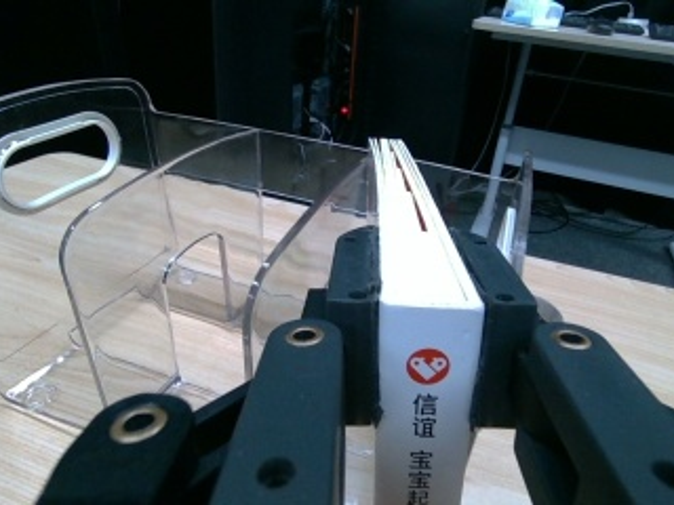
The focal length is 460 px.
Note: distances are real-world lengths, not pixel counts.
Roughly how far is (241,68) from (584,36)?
3.249 ft

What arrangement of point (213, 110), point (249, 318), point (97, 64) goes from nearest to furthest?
1. point (249, 318)
2. point (97, 64)
3. point (213, 110)

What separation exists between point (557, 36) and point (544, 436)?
1306 millimetres

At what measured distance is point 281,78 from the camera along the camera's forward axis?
1545 mm

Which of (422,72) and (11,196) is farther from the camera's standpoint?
(422,72)

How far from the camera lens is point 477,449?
23.9cm

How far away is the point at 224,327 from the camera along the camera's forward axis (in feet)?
1.03

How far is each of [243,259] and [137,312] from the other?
8.7cm

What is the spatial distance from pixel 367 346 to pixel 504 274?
0.03 meters

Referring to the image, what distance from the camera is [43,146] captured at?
26.1 cm

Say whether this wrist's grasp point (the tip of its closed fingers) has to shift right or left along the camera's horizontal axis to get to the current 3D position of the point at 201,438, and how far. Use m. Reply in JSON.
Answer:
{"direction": "left", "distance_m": 0.037}

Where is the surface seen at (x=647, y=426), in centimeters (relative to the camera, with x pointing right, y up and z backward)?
(3.7, -2.1, -5.2)

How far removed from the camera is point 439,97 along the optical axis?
1.65 meters

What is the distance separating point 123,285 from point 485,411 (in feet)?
0.58

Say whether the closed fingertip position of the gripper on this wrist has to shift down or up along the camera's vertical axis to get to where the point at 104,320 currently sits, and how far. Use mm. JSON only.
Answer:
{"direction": "down", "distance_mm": 23}

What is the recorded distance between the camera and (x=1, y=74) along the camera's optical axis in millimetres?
1150

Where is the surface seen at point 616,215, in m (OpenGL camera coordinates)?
(1.224, 0.162, -1.907)

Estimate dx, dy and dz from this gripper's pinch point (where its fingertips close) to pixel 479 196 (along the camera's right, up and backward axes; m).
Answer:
(0.056, 0.036, -0.123)

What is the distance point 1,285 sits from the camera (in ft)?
0.79

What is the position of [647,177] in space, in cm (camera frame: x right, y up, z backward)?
(108.2, 26.1, -150.4)

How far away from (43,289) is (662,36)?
143.5cm

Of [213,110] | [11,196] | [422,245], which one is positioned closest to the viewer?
[422,245]

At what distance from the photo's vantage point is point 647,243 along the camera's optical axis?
1.73 metres

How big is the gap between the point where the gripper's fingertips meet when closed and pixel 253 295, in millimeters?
62

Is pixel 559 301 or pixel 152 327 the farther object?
pixel 559 301

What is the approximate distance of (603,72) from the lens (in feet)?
4.88

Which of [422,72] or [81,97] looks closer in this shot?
[81,97]
